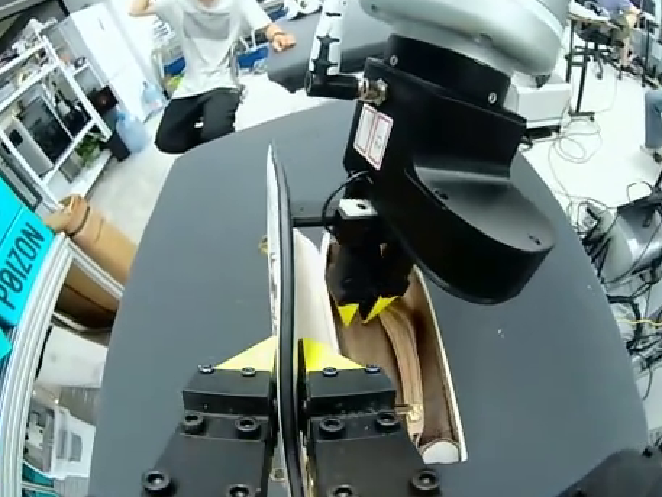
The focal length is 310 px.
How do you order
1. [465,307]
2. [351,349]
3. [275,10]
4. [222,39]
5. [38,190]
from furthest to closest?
[275,10] → [38,190] → [222,39] → [465,307] → [351,349]

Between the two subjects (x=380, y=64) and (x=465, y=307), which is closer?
(x=380, y=64)

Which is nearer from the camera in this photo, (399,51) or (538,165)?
(399,51)

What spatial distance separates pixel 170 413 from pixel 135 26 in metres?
4.937

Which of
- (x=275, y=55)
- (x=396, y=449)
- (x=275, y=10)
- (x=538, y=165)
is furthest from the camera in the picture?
(x=275, y=10)

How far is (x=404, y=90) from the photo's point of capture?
0.364 ft

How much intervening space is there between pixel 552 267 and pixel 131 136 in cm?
389.6

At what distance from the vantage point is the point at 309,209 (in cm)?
15.6

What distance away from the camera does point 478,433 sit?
226 millimetres

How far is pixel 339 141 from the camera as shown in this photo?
1.763ft

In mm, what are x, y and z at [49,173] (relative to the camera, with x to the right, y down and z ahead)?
(-2717, -707, 1986)

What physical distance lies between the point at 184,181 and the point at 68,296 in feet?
3.616

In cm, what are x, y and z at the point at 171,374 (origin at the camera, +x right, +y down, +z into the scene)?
(-19.9, 16.7, 33.3)

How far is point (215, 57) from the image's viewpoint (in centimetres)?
123.1

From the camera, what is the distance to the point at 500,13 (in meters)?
0.071

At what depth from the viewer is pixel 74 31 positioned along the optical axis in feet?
6.468

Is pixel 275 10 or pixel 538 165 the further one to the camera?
pixel 275 10

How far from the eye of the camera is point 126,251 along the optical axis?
3.088 ft

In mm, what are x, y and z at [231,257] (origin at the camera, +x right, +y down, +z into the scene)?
(-145, 14, 432)

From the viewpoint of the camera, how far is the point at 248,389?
79mm

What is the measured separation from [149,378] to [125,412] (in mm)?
68

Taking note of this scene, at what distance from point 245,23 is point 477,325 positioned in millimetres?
1526

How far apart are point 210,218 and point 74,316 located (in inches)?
55.26
